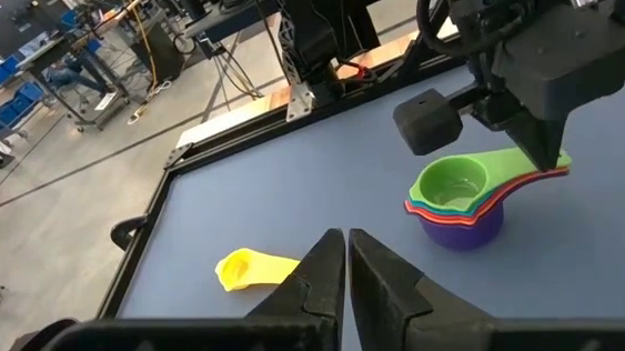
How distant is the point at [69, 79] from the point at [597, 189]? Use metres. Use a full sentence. The direct distance between the point at [597, 189] and the point at [69, 79] works out to 5.404 m.
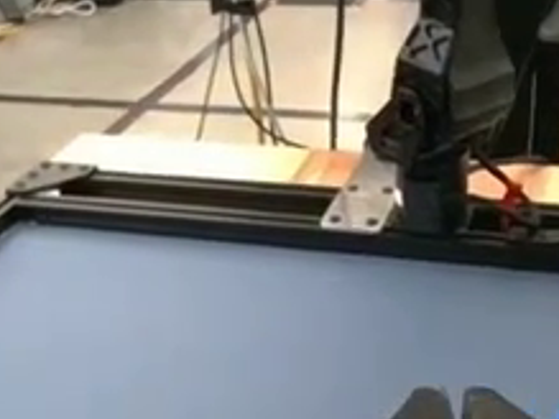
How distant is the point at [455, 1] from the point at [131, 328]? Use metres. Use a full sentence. The direct distance between the point at [131, 328] and the point at [455, 1] works out to 0.317 m.
